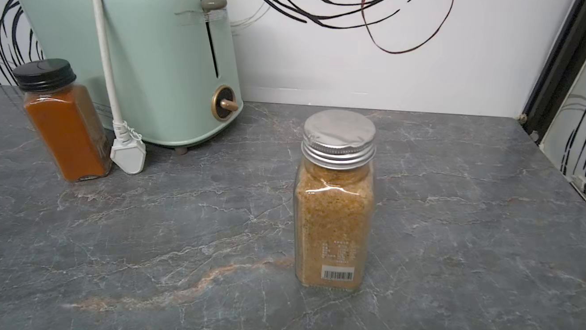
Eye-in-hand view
1. For my lab report, what is the width of the silver-capped jar?
4.7 cm
2. If you measured the silver-capped jar with a tape, what would you get along its longest side?
11.5 cm
3. So how far away from us is the silver-capped jar in this picture?
17.0 cm
